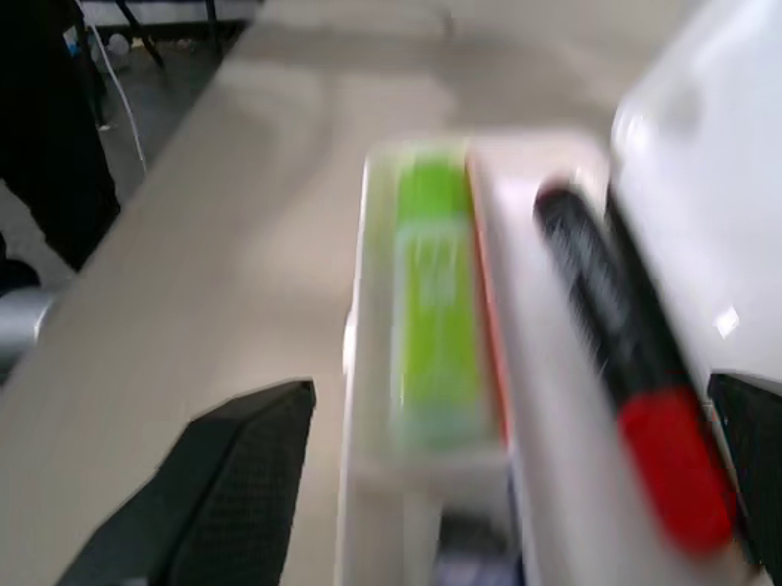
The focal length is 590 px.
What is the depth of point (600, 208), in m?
0.187
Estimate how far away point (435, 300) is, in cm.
15.9
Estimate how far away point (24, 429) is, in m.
0.165
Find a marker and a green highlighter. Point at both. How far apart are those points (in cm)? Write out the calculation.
Marker: pixel (668, 439), depth ≈ 12.4 cm
Green highlighter: pixel (439, 408), depth ≈ 13.9 cm
Offset in the image plane ≈ 4.9 cm
Depth offset = 13.9 - 12.4 = 1.5 cm
Total distance = sqrt(offset in the image plane^2 + depth offset^2) = sqrt(4.9^2 + 1.5^2) = 5.1 cm
